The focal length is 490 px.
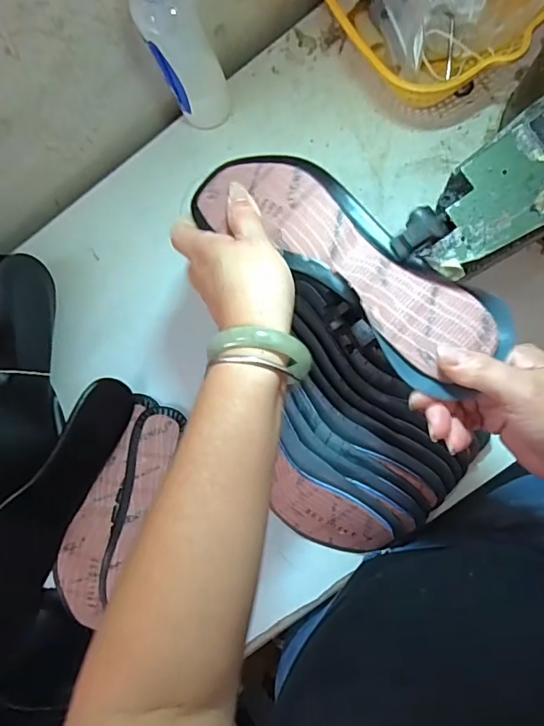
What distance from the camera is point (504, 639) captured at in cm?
26.7

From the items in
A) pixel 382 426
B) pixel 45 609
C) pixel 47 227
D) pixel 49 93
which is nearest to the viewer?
pixel 382 426

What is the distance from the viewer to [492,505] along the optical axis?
478 mm

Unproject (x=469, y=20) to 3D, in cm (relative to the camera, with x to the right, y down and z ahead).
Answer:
(19.6, -33.3, 49.5)

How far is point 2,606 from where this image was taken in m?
0.46

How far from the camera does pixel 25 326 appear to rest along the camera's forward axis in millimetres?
528

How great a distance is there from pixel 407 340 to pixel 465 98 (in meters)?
0.35

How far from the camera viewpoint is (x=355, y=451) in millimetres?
445

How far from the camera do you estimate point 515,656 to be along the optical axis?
26.1cm

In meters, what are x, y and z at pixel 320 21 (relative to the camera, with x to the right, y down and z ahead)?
(0.055, -0.366, 0.561)

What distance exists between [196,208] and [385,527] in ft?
1.09

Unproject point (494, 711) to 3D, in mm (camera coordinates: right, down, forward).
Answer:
(127, 200, 253)

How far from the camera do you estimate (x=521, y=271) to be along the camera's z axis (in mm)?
504

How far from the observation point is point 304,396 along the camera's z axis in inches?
18.89

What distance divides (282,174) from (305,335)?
15.8cm

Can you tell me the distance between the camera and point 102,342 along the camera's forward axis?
57.8cm

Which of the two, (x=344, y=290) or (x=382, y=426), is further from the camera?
(x=382, y=426)

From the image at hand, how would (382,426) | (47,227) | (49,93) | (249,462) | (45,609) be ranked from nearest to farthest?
(249,462)
(382,426)
(49,93)
(45,609)
(47,227)

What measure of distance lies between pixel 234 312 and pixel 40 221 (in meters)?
0.41

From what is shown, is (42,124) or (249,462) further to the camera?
(42,124)

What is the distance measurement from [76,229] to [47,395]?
0.19 metres

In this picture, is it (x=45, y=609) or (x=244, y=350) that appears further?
(x=45, y=609)

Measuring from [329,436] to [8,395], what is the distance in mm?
317
